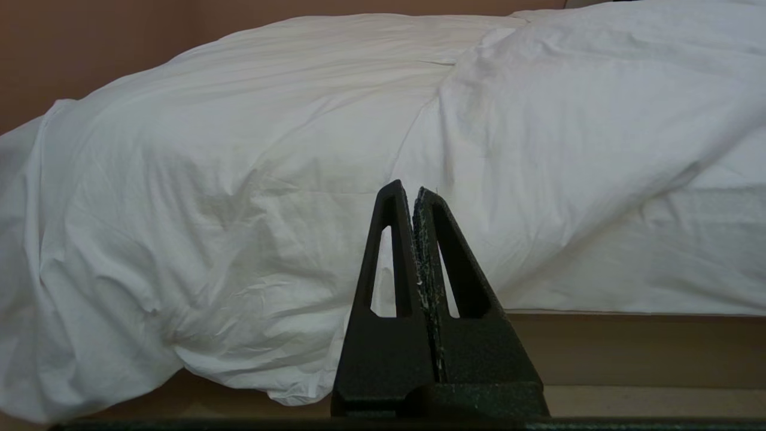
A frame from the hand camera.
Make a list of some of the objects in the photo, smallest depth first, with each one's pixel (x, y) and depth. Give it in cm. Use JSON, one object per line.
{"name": "white duvet", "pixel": [206, 211], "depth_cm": 53.5}
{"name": "white bed sheet", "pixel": [205, 211], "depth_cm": 53.5}

